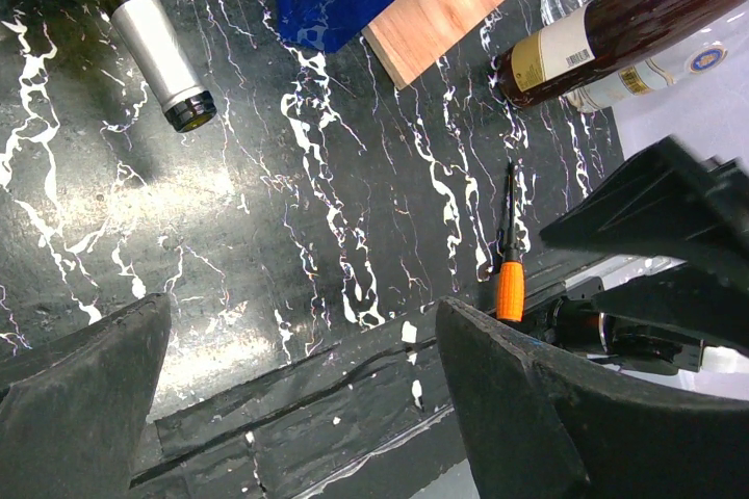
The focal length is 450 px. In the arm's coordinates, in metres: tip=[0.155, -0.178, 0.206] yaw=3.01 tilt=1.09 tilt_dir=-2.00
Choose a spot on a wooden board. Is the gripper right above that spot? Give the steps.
Wooden board: at (418, 26)
Where the gripper would land: (168, 311)
Gap right in the picture ≈ 0.229 m
Gap up in the picture ≈ 0.283 m
Picture right, in the arm's axes = (cos(yaw), sin(yaw)) = (cos(3.01), sin(3.01)) = (-0.991, 0.131)
Picture up, in the arm's axes = (-sin(yaw), cos(yaw)) = (-0.131, -0.991)
Move = gap right * picture right + gap up * picture up = 0.229 * (-0.991, 0.131) + 0.283 * (-0.131, -0.991) = (-0.264, -0.250) m
Target = tip + move = (0.155, -0.178) + (-0.264, -0.250) = (-0.109, -0.428) m
Length of the move = sqrt((-0.264)^2 + (-0.250)^2) = 0.364 m
Lined up (within 0.02 m)? 0.364 >= 0.02, so no
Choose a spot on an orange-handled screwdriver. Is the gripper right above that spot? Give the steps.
Orange-handled screwdriver: at (510, 290)
Where the gripper would land: (168, 311)
Gap right in the picture ≈ 0.344 m
Gap up in the picture ≈ 0.022 m
Picture right, in the arm's axes = (cos(yaw), sin(yaw)) = (cos(3.01), sin(3.01)) = (-0.991, 0.131)
Picture up, in the arm's axes = (-sin(yaw), cos(yaw)) = (-0.131, -0.991)
Move = gap right * picture right + gap up * picture up = 0.344 * (-0.991, 0.131) + 0.022 * (-0.131, -0.991) = (-0.344, 0.023) m
Target = tip + move = (0.155, -0.178) + (-0.344, 0.023) = (-0.189, -0.155) m
Length of the move = sqrt((-0.344)^2 + 0.023^2) = 0.345 m
Lined up (within 0.02 m)? 0.345 >= 0.02, so no
